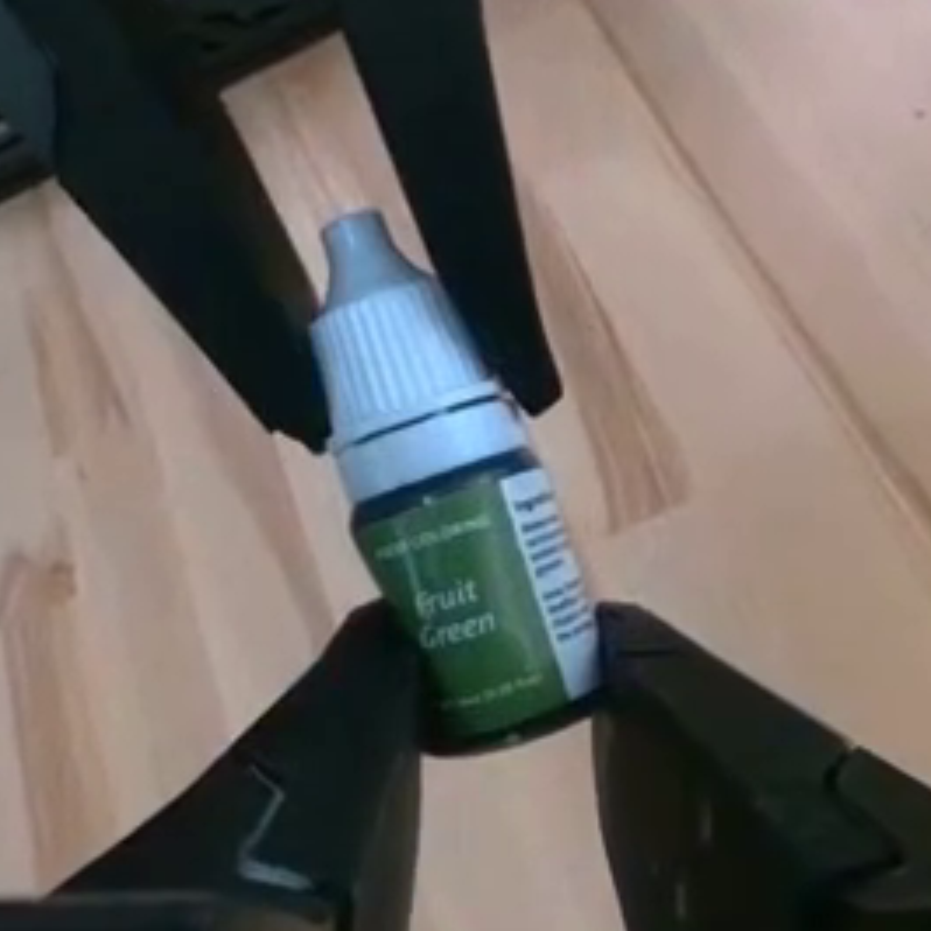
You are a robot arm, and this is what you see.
What size is the green vial along its longest edge (cm)?
4.8 centimeters
I'm curious how wide the green vial is. I need it in cm.
1.5 centimeters
